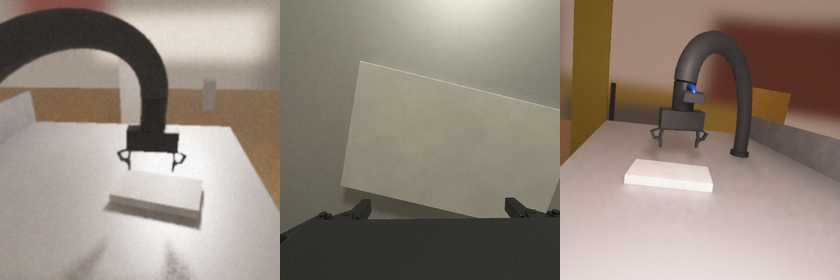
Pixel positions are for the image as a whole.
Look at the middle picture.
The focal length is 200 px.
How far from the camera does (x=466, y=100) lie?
19.9 centimetres

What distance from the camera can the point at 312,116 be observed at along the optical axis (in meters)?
0.24

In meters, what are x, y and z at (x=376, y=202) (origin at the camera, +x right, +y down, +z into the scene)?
(-0.056, 0.080, 0.258)

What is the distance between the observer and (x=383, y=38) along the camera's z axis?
218mm

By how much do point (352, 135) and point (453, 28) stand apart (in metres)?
0.16

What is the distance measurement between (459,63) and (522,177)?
0.14 meters

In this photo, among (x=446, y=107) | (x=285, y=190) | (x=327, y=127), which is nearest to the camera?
(x=446, y=107)

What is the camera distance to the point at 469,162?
211 millimetres

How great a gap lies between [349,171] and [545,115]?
0.708ft

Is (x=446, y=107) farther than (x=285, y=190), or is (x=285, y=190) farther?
(x=285, y=190)

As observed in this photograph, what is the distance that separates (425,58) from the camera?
218 millimetres

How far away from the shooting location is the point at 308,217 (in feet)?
0.89

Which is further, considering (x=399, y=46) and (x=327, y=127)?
(x=327, y=127)

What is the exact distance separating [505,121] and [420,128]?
3.47 inches

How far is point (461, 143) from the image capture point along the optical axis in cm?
20.8

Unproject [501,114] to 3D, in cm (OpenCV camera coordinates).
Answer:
(8.4, -2.6, 19.8)

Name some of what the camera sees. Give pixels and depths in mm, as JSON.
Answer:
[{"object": "box", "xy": [453, 144], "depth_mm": 209}]

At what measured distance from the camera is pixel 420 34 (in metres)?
0.21
